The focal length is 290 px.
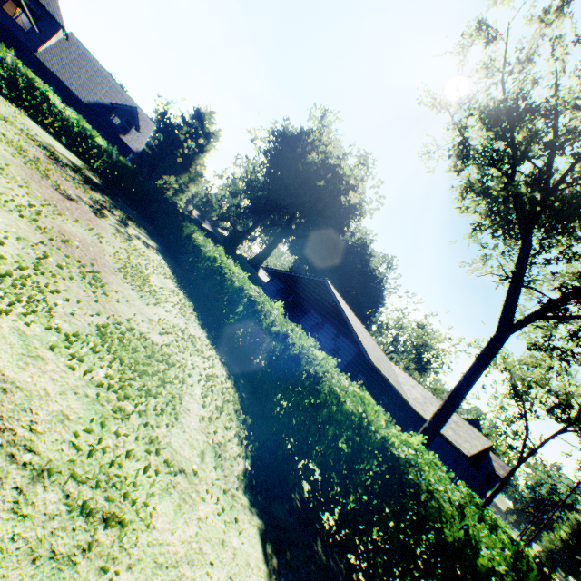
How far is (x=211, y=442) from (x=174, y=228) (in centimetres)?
1766

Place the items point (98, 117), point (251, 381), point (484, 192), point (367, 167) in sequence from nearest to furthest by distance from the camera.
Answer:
point (251, 381)
point (484, 192)
point (98, 117)
point (367, 167)

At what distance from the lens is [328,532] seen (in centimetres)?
661

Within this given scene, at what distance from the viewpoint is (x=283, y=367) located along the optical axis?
377 inches

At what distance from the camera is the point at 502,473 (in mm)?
43312

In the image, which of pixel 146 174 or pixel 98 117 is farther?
pixel 146 174

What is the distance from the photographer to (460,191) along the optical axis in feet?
59.2

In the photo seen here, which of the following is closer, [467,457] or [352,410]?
[352,410]

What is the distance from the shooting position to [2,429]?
291 centimetres

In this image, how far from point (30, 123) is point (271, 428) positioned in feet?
75.8

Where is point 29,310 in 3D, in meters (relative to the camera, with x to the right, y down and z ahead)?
(-3.79, 0.28, 4.22)

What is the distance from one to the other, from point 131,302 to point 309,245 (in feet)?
169

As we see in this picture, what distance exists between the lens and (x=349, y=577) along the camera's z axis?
6.61 m

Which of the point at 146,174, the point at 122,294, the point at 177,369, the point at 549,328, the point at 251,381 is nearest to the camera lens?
the point at 177,369

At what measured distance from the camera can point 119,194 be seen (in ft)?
73.6

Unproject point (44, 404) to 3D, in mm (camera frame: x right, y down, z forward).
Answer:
(-2893, 1337, 3410)

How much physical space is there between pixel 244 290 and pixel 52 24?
32.7m

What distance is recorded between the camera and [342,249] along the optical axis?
54906 mm

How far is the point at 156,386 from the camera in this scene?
17.4 ft

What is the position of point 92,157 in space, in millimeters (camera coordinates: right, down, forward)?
(-15993, -10723, 23422)

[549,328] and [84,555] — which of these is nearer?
[84,555]

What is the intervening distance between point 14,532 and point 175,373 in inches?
139

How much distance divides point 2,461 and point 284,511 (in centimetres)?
586
